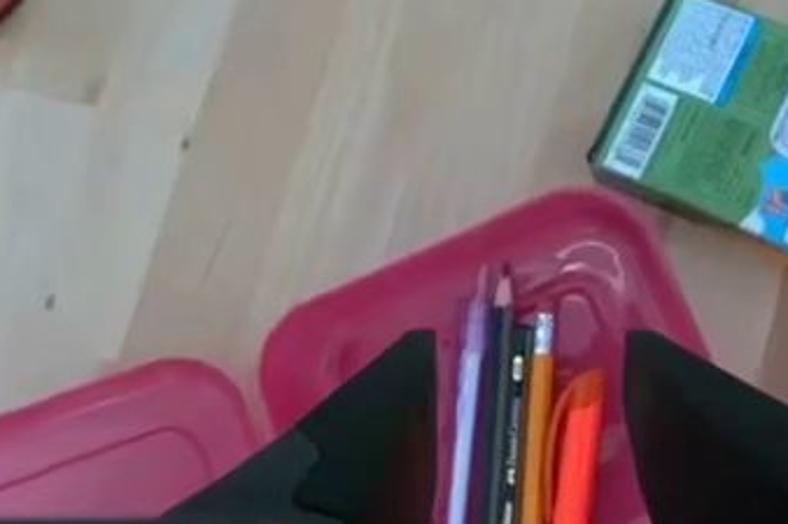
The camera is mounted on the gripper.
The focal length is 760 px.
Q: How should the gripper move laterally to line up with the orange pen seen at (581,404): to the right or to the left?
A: Right.
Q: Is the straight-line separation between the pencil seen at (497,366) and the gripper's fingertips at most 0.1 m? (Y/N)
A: N.
